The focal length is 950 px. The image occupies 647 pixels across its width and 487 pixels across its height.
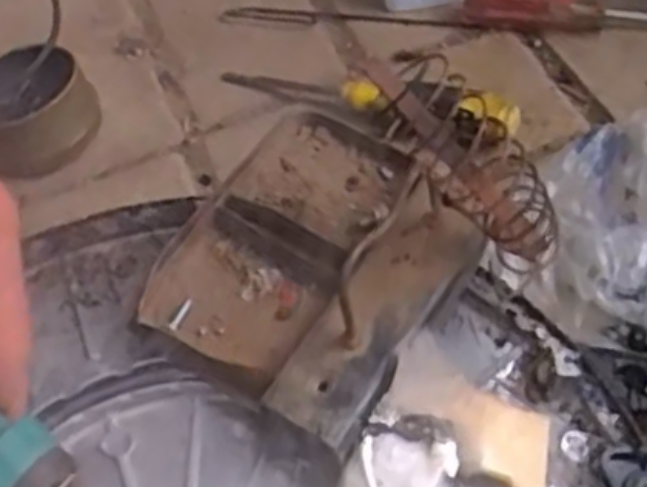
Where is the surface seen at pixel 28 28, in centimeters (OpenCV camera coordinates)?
(-18.2, -13.3, 58.5)

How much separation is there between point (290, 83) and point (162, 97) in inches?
2.90

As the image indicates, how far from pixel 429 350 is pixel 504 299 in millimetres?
55

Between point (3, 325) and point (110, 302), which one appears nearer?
point (3, 325)

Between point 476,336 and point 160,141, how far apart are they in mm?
235

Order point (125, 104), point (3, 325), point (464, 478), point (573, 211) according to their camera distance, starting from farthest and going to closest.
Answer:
point (125, 104), point (573, 211), point (464, 478), point (3, 325)

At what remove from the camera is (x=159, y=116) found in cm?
52.3

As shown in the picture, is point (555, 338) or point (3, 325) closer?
point (3, 325)

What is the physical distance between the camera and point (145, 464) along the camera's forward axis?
34.2cm

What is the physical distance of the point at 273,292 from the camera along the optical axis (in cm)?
35.7

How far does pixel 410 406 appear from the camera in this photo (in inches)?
12.67

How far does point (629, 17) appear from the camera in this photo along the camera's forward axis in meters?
0.514

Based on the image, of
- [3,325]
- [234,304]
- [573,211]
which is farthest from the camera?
[573,211]

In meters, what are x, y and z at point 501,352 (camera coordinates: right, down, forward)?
(0.065, 0.040, 0.350)

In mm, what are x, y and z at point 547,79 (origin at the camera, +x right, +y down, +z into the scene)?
(122, -89, 504)

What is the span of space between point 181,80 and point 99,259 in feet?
0.575

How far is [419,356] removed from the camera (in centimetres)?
31.4

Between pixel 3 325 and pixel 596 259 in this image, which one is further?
pixel 596 259

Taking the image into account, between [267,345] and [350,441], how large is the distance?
0.049 meters

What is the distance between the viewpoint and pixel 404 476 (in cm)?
31.1

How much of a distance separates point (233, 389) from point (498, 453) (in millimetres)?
93

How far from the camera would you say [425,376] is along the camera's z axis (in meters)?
0.317

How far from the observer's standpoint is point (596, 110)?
1.589ft
